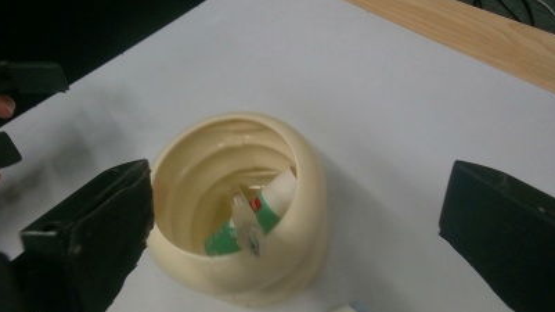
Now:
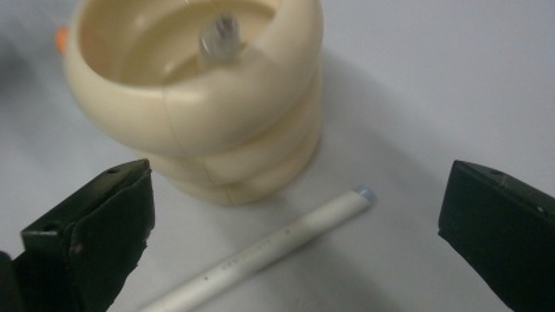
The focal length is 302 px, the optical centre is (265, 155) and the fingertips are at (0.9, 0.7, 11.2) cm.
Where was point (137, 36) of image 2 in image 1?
[182, 179]
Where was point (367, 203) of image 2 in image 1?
out of view
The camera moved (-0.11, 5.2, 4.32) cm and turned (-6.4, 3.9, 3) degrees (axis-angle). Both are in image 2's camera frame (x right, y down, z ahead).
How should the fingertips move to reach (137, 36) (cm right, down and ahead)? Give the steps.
Match in image 1: (182, 179)
Lens distortion: small
Corrected for the turn = (182, 179) rotated by (6.4, -3.9, -3) degrees = (160, 150)
Disparity in y = 150 - 36 = 114 px
Pixels from centre = 150 - 155 = -5 px
Depth = (focal length · move down - pixels from centre · move ahead) / disparity = (302 · 5.2 - (-5) · 4.32) / 114 = (1570.4 - (-21.6)) / 114 = 1592 / 114 = 14.0 cm
Right of the camera = (x - centre x) · depth / focal length = (137 - 265) · 14.0 / 302 = -5.9 cm
Down from the camera = (y - centre y) · depth / focal length = (36 - 155) · 14.0 / 302 = -5.5 cm
From the fingertips = (right, down, depth) - fingertips = (-5.9, -5.5, 14.0) - (0.9, 0.7, 11.2) = (-6.8, -6.2, 2.8) cm
Between the fingers? no
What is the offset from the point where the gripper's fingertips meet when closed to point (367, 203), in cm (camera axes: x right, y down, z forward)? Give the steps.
Match in image 1: out of view, so can't triangulate
Estimated depth ≈ 15.8 cm
Right of the camera = (x - centre x) · depth / focal length = (367 - 265) · 15.8 / 302 = 5.3 cm
Down from the camera = (y - centre y) · depth / focal length = (203 - 155) · 15.8 / 302 = 2.5 cm
From the fingertips = (right, down, depth) - fingertips = (5.3, 2.5, 15.8) - (0.9, 0.7, 11.2) = (4.4, 1.8, 4.6) cm
Between the fingers? no
